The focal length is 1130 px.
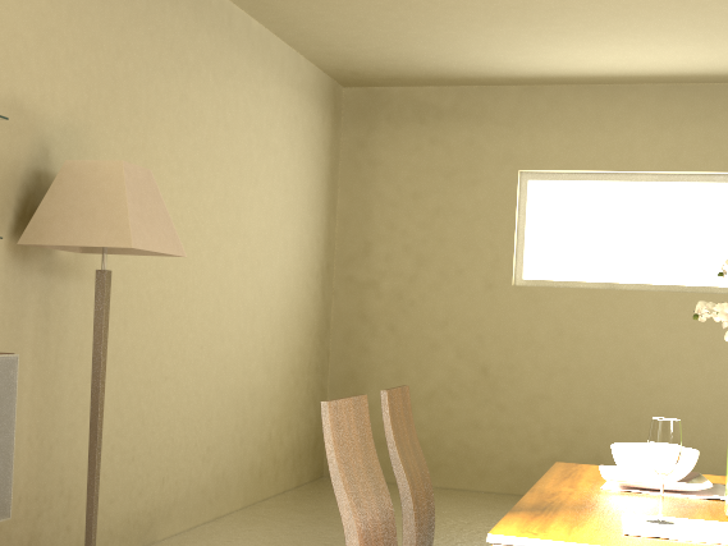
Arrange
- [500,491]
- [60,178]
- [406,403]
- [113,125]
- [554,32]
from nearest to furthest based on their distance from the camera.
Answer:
[406,403] < [60,178] < [113,125] < [554,32] < [500,491]

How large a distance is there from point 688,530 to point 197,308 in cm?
412

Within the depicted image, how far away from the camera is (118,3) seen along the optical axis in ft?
17.2

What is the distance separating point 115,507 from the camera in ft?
17.6

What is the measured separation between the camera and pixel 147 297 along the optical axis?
5626 millimetres

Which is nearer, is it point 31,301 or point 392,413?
point 392,413

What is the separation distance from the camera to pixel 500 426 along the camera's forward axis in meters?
8.32

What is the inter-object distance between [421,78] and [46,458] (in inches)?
180

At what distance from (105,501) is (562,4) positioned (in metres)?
3.59

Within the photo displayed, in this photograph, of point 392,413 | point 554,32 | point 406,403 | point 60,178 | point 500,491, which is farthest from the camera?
point 500,491

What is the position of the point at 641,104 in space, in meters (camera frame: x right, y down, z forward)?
(1.96, -1.19, 8.19)

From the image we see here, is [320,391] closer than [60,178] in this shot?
No

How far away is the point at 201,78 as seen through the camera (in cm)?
618

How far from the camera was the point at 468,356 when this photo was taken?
8.40 meters

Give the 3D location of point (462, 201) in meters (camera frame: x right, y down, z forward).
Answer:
(0.73, -0.53, 8.48)

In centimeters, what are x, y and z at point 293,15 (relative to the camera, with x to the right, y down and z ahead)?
(-42, -152, 680)

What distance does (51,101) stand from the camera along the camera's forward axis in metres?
4.71

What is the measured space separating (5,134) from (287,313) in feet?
11.5

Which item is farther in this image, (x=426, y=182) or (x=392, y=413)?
(x=426, y=182)

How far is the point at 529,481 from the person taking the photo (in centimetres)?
824

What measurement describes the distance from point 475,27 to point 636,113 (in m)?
1.86

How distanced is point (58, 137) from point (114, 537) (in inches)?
76.1

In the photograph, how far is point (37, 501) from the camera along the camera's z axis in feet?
15.3
